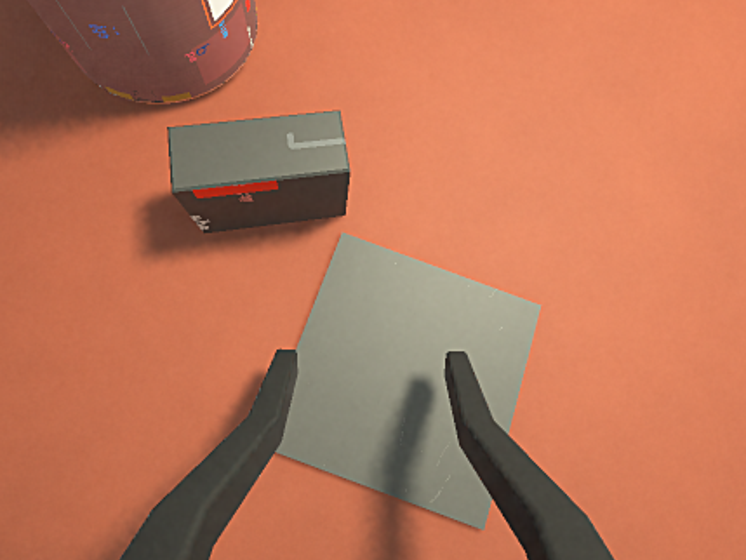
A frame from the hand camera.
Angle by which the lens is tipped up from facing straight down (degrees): 13
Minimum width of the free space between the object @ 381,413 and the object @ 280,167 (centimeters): 0.7
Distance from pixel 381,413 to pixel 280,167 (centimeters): 8.7
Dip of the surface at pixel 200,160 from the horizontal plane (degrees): 0
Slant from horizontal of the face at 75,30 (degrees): 90
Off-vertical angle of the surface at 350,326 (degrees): 90
